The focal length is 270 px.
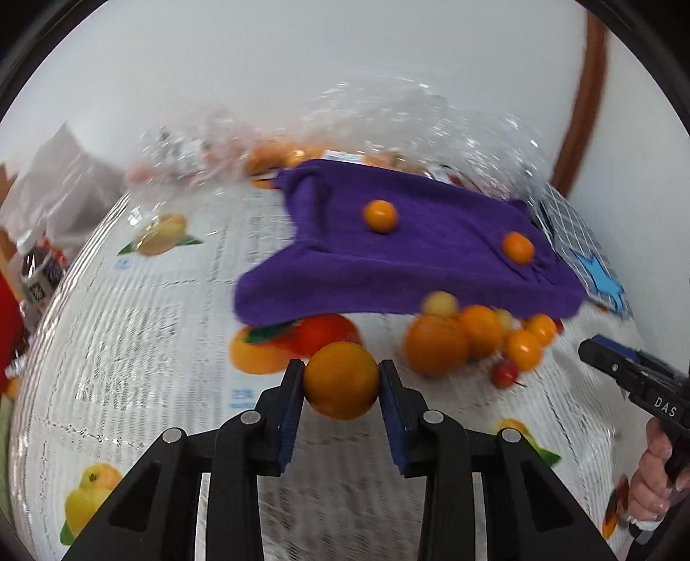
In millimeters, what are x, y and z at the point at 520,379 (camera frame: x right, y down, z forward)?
(141, 63, 167)

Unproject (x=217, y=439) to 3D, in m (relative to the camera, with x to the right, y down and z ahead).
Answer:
(-0.036, 0.041, 0.063)

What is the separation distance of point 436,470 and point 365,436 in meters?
0.079

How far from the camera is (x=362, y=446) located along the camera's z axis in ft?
0.403

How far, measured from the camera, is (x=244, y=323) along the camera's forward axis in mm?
160

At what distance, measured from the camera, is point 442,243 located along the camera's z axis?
0.268 meters

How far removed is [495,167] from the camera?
14.56 inches

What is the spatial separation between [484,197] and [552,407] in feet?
1.023

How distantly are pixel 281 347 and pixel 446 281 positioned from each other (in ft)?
0.396

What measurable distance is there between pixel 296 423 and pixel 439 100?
1.757 ft

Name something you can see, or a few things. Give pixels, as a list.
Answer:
- bottle (39,276)
- purple towel (431,259)

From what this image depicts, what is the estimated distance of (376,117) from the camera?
35.9 cm

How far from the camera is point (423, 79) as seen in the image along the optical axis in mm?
346

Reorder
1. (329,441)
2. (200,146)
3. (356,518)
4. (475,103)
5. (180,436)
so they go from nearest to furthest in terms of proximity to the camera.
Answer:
(180,436) < (356,518) < (329,441) < (200,146) < (475,103)

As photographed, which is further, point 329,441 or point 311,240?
point 311,240

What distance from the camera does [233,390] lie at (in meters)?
0.131

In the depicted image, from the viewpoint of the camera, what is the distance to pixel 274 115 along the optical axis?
35.6 cm

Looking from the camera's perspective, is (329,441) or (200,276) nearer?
(329,441)
